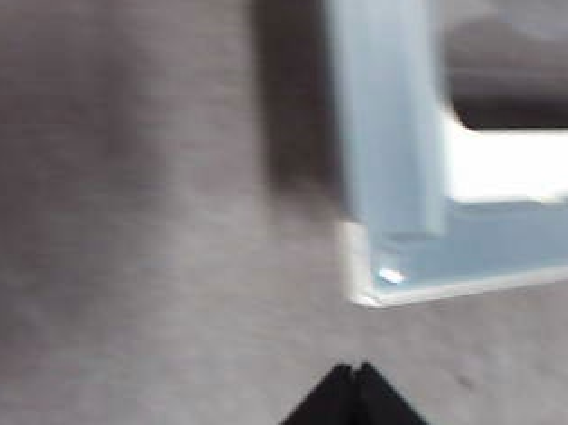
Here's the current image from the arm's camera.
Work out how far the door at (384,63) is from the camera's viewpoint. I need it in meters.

Its depth is about 0.191 m.

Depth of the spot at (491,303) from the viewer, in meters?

That's 0.270 m.

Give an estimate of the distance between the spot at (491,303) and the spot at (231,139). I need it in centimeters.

Around 10.9 cm, point to point.

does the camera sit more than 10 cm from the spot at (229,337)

Yes

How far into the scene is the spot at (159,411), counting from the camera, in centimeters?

It's about 20.6 cm away.

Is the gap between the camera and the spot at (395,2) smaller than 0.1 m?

No

